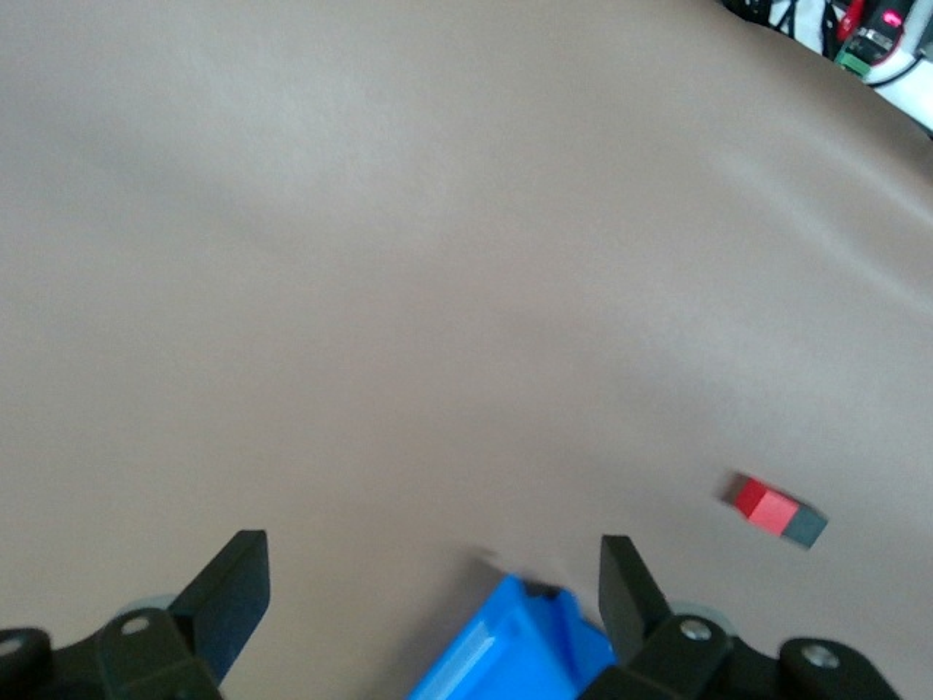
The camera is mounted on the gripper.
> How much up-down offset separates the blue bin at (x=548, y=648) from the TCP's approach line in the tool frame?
down 20.1 cm
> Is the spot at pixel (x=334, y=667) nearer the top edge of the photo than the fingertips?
no
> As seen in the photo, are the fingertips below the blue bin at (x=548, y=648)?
no
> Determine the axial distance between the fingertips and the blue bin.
27.8 cm
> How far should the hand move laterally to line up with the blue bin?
right 7.3 cm
